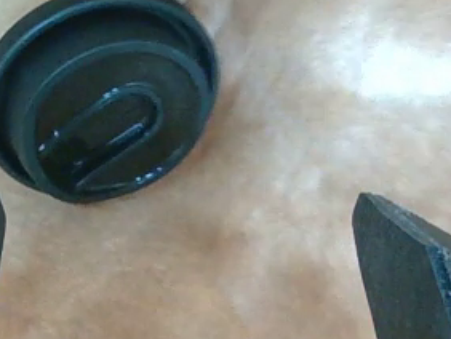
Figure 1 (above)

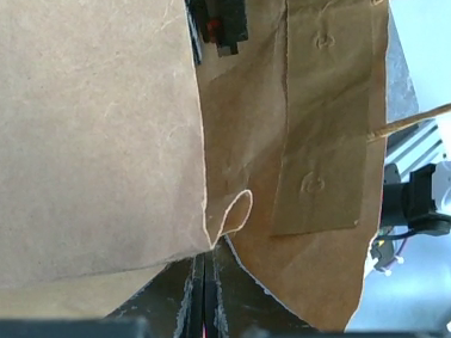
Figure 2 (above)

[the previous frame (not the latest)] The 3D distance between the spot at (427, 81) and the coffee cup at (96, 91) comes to 10.5 cm.
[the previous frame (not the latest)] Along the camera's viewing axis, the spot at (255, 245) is 21.1 cm out.
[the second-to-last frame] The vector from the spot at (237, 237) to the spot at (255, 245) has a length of 0.9 cm.
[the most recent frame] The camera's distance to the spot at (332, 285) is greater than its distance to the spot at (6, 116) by 5.0 cm.
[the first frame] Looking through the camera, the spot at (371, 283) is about 14.3 cm away.
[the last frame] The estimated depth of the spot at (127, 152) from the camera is 11.8 cm.
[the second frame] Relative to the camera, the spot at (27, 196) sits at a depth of 11.8 cm.
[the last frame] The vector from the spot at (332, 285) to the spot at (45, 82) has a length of 11.9 cm.
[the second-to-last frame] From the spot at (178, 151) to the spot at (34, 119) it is 5.9 cm.
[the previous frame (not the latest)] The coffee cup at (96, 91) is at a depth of 20.9 cm.
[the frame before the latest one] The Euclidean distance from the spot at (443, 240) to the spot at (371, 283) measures 3.1 cm.
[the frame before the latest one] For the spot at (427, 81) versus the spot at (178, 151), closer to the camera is the spot at (427, 81).
